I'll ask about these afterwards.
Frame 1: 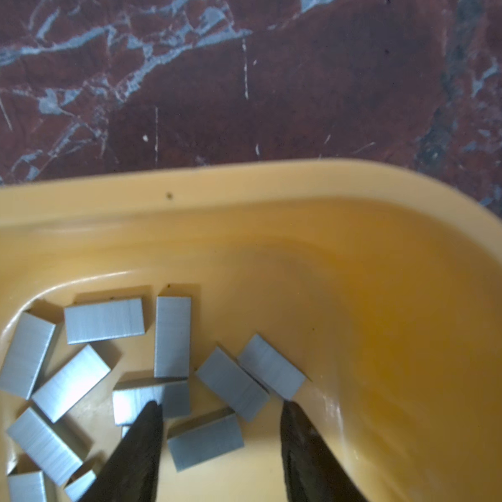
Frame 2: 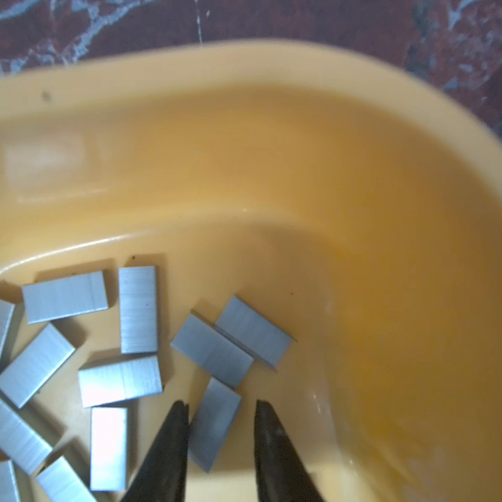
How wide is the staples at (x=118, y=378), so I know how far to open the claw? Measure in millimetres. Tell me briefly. The staples at (x=118, y=378) are approximately 12 mm in width.
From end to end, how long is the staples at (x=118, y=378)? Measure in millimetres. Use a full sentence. The real-world length of the staples at (x=118, y=378) comes to approximately 27 mm.
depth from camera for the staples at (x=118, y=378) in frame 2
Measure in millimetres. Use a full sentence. From the look of it, the staples at (x=118, y=378) in frame 2 is 96 mm from the camera.
